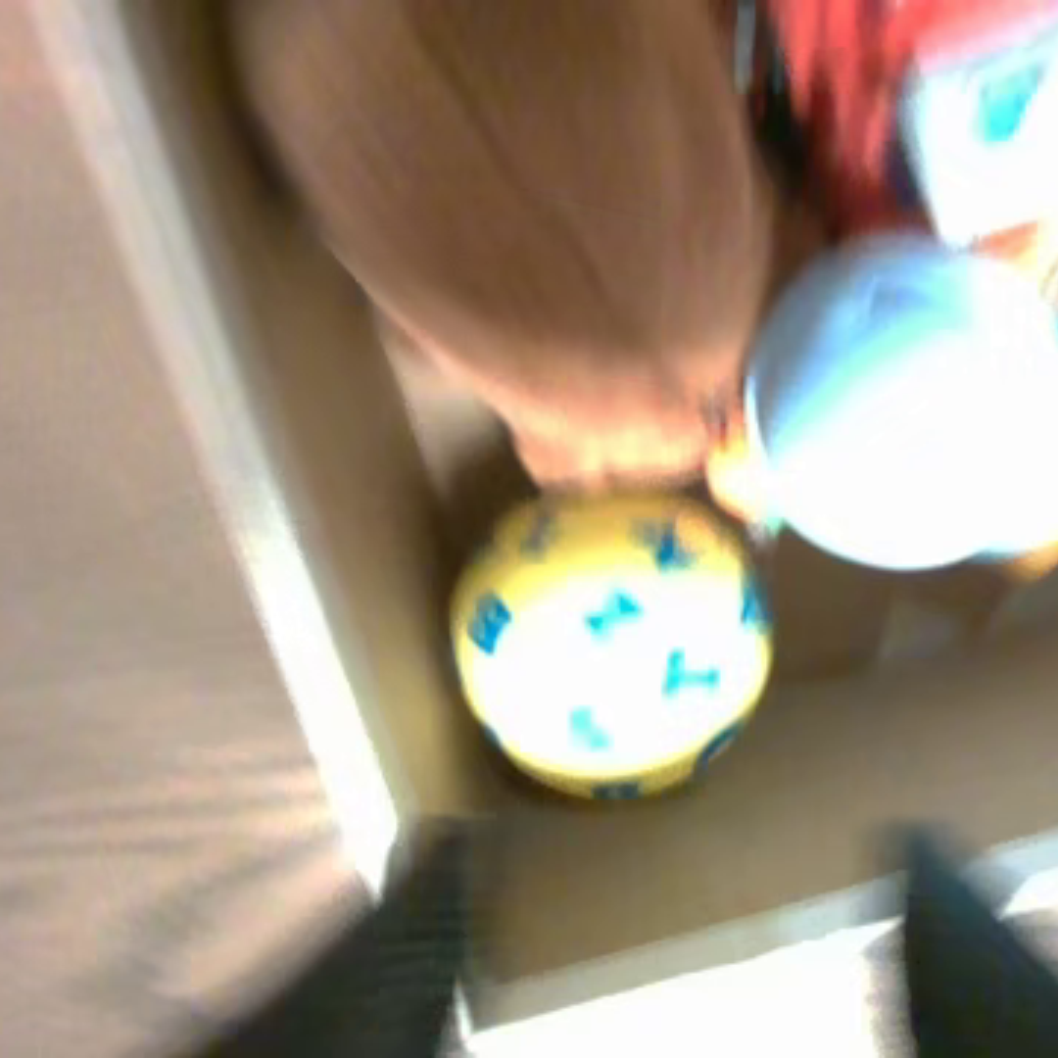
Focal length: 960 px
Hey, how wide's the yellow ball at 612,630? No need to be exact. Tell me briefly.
About 62 mm.
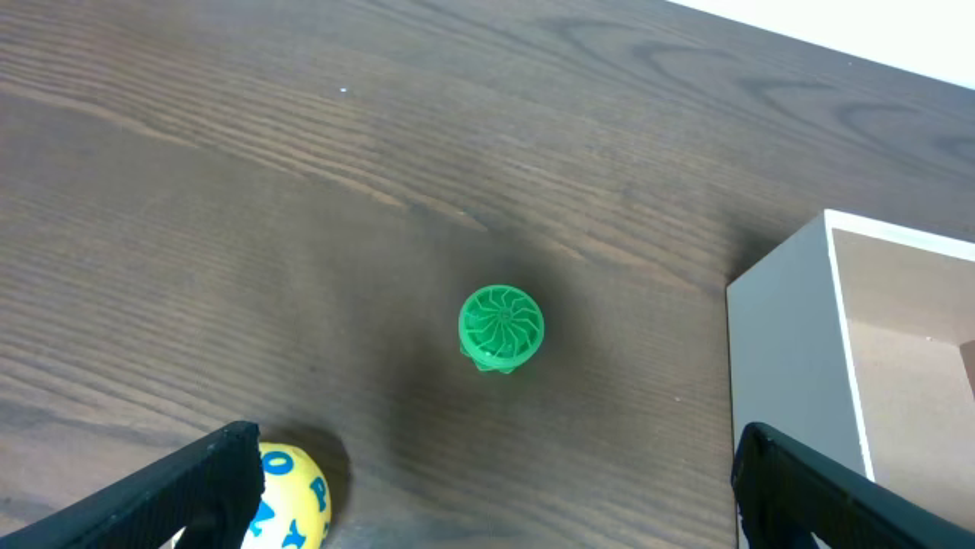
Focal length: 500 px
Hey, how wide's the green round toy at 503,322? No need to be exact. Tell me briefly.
About 50 mm.
